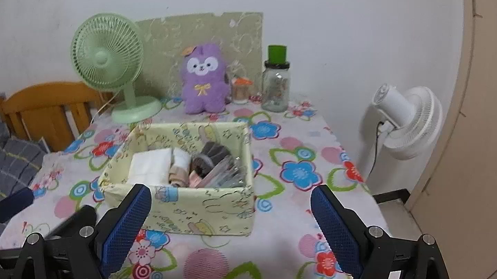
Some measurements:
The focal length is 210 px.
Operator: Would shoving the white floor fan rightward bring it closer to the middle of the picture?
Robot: no
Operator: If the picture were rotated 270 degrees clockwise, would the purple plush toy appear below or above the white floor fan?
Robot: below
